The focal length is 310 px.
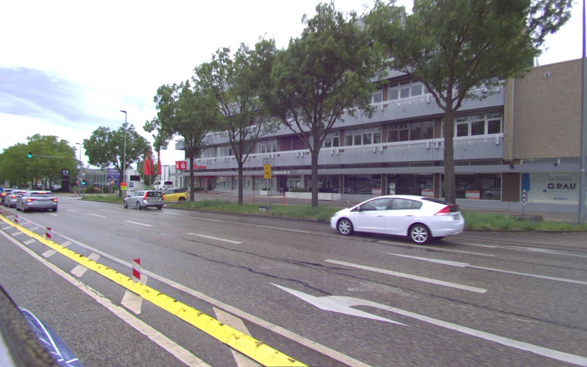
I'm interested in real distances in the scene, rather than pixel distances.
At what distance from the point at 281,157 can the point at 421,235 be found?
32093 mm

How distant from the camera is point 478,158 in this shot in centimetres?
2358

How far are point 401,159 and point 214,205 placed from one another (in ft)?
55.9

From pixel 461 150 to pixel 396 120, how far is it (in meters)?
6.17

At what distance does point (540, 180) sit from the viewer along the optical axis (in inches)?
872

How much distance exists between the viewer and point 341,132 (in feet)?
110

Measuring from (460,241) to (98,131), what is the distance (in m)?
39.3

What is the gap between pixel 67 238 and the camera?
9.52m

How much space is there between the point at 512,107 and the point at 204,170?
1623 inches

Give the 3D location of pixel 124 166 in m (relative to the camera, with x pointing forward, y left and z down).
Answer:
(41.12, 22.20, -2.14)

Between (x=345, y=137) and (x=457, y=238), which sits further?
(x=345, y=137)

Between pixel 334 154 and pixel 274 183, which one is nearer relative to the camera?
pixel 334 154

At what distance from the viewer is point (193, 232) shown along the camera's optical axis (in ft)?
36.8

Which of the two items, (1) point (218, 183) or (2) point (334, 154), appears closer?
(2) point (334, 154)

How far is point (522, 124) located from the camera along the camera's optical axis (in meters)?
22.8

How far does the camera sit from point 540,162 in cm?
2210

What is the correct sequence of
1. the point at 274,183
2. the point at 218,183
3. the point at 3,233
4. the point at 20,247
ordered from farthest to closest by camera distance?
the point at 218,183, the point at 274,183, the point at 3,233, the point at 20,247

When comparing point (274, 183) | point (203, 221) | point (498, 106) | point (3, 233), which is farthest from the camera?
point (274, 183)

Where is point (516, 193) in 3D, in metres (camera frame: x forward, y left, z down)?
(22.98, -17.15, 0.77)

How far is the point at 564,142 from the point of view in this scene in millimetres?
21121

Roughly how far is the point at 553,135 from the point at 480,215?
64.7ft

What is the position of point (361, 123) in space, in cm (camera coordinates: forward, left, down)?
(3064, -731, -575)

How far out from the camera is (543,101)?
21923mm
